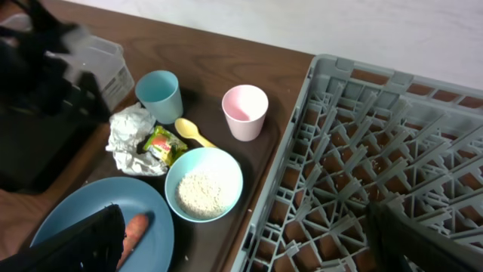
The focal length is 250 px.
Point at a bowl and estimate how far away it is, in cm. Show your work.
Pixel: (204, 157)
Opposite edges: (164, 185), (242, 185)
Apparent size = 242 - 164 = 78 px
True size ≈ 12.1 cm
Distance from the camera = focal length * true size / apparent size = 250 * 12.1 / 78 = 38.8 cm
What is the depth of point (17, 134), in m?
0.499
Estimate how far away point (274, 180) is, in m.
0.337
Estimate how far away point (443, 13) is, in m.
0.415
